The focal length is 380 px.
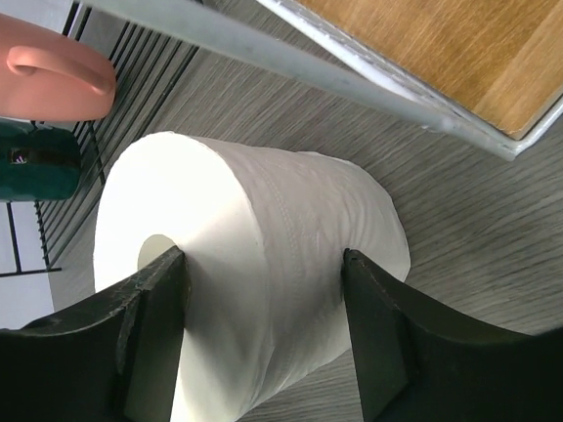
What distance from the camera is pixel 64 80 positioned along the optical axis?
1.022 ft

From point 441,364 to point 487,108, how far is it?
0.119m

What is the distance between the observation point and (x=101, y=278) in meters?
0.169

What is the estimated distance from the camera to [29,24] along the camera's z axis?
30.7 cm

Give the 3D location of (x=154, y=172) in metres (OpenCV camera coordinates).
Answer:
(-0.047, -0.014, 0.141)

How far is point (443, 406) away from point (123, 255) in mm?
132

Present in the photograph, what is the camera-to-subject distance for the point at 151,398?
0.326ft

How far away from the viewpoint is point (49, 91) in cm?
31.1

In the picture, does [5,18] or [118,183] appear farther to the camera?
[5,18]

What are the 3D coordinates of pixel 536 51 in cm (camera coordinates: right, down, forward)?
(9.1, -5.7, 13.7)

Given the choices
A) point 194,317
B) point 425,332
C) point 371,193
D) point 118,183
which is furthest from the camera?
point 371,193

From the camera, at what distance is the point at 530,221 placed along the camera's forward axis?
0.149 m

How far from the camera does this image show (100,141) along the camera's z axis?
400mm

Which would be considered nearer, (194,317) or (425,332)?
(425,332)

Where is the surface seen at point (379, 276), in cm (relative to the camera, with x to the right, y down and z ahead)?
(2.9, 1.9, 11.3)

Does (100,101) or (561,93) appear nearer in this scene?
(561,93)

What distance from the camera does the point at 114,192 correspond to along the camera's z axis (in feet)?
0.517

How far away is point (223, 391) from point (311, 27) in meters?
0.119

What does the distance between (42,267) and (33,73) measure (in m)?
0.353

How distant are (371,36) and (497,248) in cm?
11.0

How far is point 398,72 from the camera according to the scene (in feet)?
0.572

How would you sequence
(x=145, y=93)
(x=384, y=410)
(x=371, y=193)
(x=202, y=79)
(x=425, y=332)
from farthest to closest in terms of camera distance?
(x=145, y=93)
(x=202, y=79)
(x=371, y=193)
(x=384, y=410)
(x=425, y=332)

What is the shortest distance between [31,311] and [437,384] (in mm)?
660
